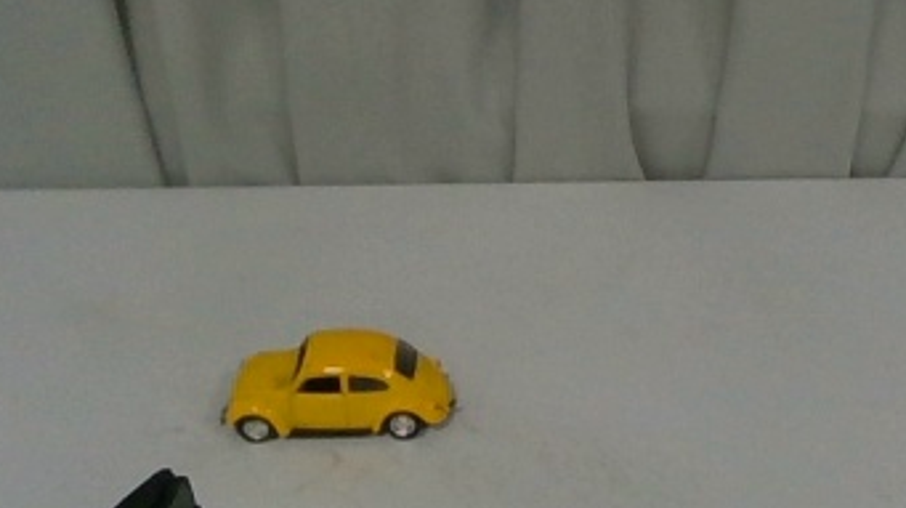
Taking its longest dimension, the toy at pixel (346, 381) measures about 4 inches.
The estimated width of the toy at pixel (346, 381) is 2 inches.
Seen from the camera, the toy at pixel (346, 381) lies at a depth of 18 inches.
